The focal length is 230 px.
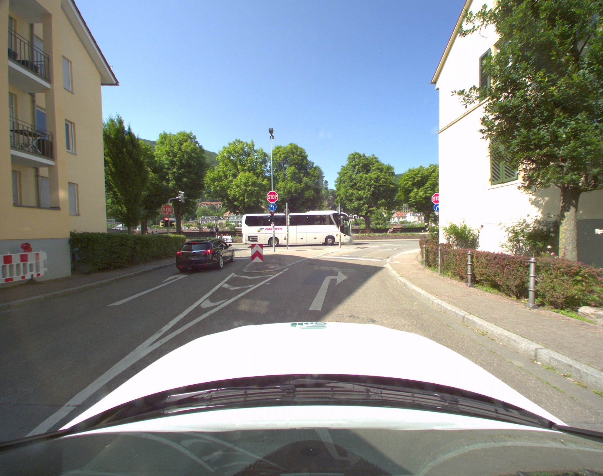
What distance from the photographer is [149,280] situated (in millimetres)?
8642

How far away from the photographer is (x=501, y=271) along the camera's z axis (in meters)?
4.81

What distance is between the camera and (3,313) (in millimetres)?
5156

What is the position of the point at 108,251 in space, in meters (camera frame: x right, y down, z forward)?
(-8.52, 0.63, 9.77)

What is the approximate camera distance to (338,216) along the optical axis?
67.3 feet

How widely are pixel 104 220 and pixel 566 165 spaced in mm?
17721

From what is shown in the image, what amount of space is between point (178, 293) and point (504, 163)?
927 cm

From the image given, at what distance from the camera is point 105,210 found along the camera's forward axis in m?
12.1

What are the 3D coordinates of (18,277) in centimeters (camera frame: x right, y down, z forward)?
(-879, 125, 692)

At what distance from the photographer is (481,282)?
5561 mm

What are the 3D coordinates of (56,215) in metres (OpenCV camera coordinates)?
(-9.26, -0.79, 8.38)

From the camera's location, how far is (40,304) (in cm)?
572

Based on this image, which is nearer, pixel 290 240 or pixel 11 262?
pixel 11 262

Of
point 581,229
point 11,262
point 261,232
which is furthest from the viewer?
point 261,232

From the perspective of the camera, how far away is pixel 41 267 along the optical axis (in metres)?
7.85

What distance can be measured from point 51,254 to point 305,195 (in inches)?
1139

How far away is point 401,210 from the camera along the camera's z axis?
3968 centimetres

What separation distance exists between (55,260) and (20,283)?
4.15 ft

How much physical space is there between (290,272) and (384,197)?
37.2 meters

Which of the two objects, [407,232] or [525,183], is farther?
[407,232]

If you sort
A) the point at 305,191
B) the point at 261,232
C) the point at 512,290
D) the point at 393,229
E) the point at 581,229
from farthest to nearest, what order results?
the point at 393,229, the point at 305,191, the point at 261,232, the point at 581,229, the point at 512,290

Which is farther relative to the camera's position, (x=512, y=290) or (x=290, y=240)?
(x=290, y=240)

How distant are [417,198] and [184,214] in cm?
4053
